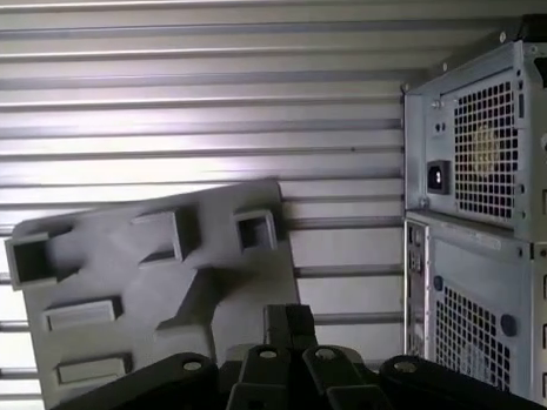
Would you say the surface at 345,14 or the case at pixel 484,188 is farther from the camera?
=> The surface at 345,14 is further away.
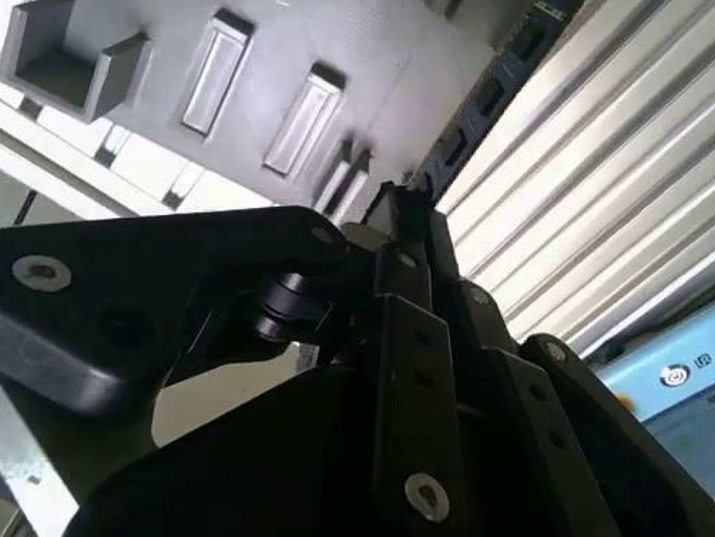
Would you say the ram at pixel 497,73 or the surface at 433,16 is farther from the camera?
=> The surface at 433,16 is further away.
